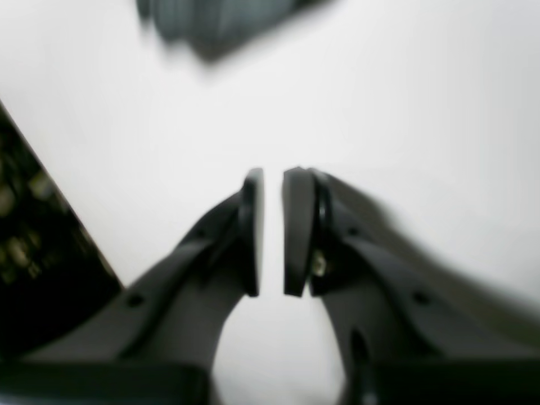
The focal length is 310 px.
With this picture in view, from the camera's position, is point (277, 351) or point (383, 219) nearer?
point (383, 219)

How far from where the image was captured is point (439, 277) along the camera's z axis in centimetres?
10.3

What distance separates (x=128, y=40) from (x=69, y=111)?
0.09 meters

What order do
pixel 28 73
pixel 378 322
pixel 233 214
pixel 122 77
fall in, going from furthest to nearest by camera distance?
pixel 28 73, pixel 122 77, pixel 233 214, pixel 378 322

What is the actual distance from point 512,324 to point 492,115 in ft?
0.22

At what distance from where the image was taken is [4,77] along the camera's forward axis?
0.871 ft

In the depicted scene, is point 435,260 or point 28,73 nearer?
point 435,260

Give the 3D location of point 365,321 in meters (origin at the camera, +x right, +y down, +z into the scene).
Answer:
(0.023, 0.029, 0.072)

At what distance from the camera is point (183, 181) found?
0.17 metres

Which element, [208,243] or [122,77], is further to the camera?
[122,77]

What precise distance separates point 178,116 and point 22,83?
0.18m

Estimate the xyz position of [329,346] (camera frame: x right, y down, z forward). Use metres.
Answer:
(0.032, 0.076, 0.159)

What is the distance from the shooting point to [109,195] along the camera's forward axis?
0.23 m

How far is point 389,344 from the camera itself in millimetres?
62

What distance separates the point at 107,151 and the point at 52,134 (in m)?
0.08

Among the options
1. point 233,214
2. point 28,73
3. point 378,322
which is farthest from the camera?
point 28,73

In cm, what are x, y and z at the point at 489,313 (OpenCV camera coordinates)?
(7.2, 3.7, 9.6)

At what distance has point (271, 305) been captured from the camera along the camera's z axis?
0.584 feet

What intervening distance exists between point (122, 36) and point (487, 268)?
0.18 metres

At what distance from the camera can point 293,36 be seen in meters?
0.10

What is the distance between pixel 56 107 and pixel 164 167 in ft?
0.38

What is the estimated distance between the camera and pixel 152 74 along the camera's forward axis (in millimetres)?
149

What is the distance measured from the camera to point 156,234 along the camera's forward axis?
21.0 centimetres
